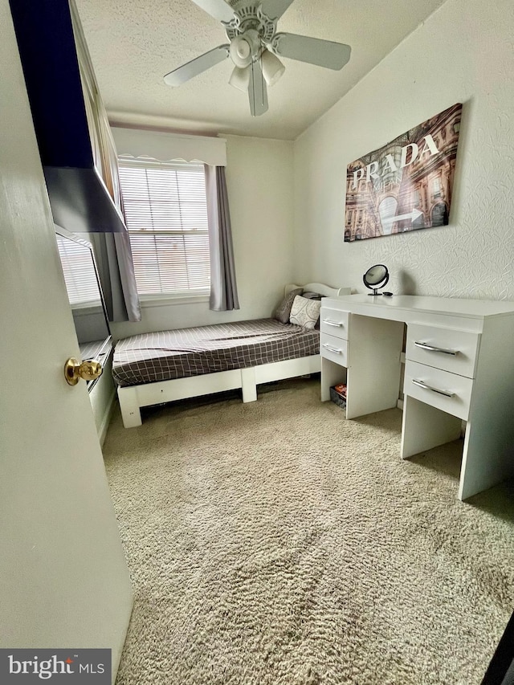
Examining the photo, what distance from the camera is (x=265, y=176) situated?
311 centimetres

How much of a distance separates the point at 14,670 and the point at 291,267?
3453mm

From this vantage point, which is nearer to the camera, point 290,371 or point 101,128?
point 101,128

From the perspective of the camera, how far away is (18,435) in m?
0.46

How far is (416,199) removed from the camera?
5.95ft

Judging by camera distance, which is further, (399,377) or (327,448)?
(399,377)

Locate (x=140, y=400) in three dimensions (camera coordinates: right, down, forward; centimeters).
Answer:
(-90, 44, 208)

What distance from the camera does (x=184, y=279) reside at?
3.08m

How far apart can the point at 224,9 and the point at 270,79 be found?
15.9 inches

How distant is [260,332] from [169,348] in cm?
90

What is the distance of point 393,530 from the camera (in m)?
1.18

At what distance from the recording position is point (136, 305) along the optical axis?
2822 millimetres

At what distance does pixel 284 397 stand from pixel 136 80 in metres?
2.72

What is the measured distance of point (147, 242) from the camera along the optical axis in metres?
2.88

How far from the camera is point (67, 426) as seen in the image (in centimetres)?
65

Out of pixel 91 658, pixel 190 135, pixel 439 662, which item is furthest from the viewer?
pixel 190 135

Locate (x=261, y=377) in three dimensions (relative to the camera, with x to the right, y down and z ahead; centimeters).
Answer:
(4, 31, 240)

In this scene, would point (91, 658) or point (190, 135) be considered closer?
point (91, 658)

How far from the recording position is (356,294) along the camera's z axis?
7.97 feet

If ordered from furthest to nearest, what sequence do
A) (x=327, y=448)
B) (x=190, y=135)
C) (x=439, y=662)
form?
(x=190, y=135) > (x=327, y=448) > (x=439, y=662)

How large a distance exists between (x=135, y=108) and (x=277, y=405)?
286cm

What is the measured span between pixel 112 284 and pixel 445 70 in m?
2.95

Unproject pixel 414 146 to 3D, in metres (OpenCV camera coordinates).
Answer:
(1.04, -1.29, 1.78)
